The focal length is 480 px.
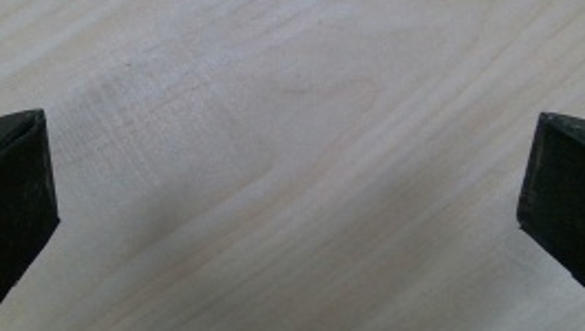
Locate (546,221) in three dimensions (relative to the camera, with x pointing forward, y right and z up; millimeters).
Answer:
(93, 46, -10)

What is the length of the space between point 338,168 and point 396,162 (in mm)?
14

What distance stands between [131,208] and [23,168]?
0.047 m

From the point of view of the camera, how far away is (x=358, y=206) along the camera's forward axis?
12.1cm

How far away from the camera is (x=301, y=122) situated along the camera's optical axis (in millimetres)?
124

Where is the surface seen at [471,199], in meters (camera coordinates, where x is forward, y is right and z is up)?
(0.121, 0.043, -0.008)

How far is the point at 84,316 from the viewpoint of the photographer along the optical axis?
0.385 ft

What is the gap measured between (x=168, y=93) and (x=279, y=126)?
0.101 ft

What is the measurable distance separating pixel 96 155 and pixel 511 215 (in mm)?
105

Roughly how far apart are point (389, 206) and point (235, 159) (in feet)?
0.131

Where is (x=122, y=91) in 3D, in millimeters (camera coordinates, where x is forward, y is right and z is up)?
(124, -46, 20)

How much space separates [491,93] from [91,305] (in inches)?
4.47

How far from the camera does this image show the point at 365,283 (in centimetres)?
11.9

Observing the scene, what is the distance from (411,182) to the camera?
0.122 m

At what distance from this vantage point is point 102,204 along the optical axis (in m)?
0.121

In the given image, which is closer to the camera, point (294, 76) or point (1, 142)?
point (1, 142)

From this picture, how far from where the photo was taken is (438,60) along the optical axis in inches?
4.96

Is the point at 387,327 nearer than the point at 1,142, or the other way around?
the point at 1,142

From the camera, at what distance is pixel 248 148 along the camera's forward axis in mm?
123

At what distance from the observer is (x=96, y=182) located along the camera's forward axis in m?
0.121
